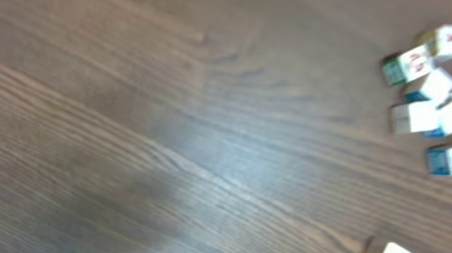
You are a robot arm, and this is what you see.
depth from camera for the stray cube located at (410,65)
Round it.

Close to 36 cm.

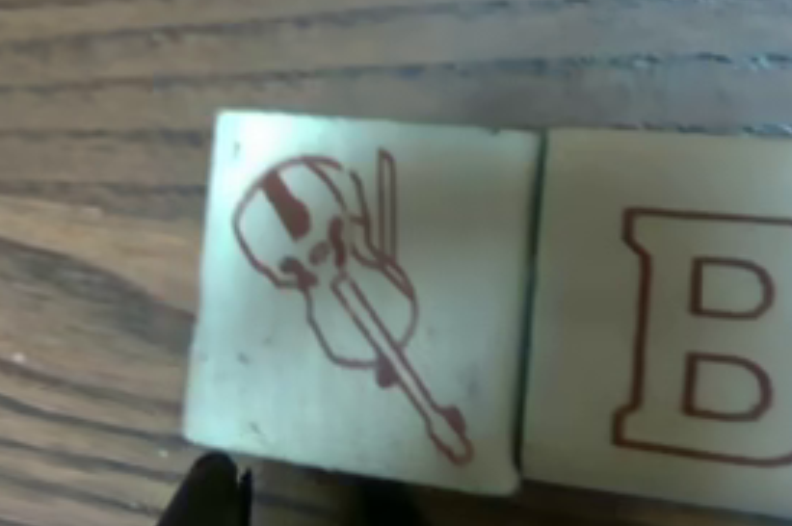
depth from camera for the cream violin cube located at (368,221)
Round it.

Close to 8 cm.

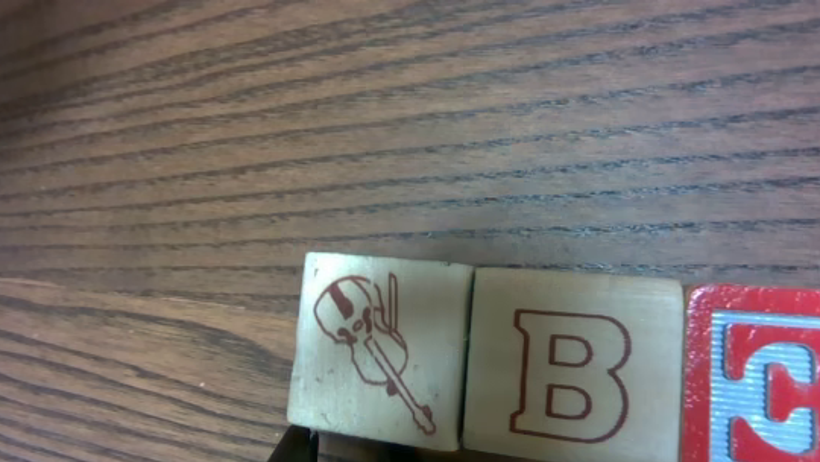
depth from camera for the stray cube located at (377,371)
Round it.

Close to 8 cm.

